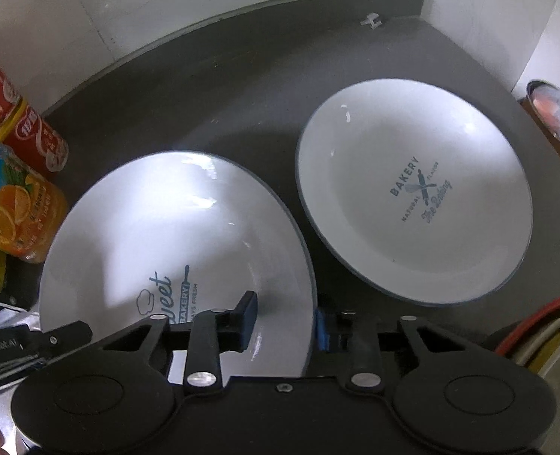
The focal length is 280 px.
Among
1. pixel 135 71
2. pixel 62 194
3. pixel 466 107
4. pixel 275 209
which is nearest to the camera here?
pixel 275 209

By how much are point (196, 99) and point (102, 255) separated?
0.568ft

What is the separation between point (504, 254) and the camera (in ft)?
0.450

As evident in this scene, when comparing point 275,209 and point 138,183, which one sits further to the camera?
point 138,183

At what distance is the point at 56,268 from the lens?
0.536ft

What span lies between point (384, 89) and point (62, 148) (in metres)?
0.345

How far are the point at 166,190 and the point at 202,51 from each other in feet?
0.625

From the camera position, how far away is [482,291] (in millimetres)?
126

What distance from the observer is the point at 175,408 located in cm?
4.5

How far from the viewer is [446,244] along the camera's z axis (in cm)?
16.7

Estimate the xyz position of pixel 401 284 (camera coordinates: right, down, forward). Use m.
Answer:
(0.067, 0.031, 0.141)

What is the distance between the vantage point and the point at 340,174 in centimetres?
18.6

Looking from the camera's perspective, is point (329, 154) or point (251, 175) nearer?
point (251, 175)

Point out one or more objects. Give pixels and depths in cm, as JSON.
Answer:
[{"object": "Sweet plate", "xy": [172, 232], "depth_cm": 18.9}, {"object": "Bakery plate", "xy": [415, 195], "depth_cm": 18.1}]

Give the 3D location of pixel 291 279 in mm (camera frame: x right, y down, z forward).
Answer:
(6, 26, 138)

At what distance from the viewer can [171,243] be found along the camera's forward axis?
0.187 metres

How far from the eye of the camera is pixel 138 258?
18.7 centimetres

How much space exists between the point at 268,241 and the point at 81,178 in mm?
227
